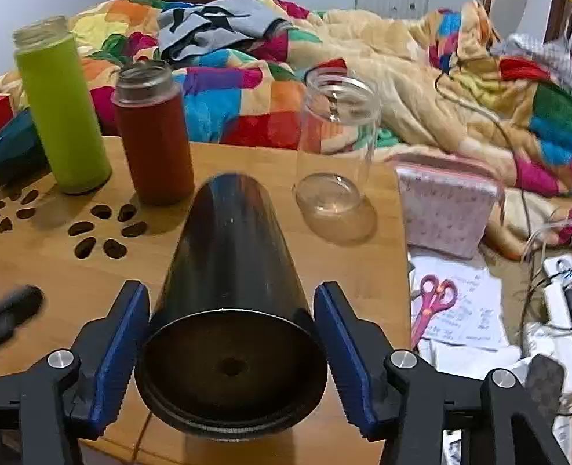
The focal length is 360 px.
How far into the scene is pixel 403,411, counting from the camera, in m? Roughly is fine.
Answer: 0.07 metres
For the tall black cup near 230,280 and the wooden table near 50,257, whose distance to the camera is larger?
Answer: The wooden table
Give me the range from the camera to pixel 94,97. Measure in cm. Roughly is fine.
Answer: 56 centimetres
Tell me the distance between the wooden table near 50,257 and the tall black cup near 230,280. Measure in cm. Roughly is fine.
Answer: 25 centimetres
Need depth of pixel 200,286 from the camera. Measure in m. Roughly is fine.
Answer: 0.11 metres
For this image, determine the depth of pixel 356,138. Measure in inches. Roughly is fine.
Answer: 11 inches
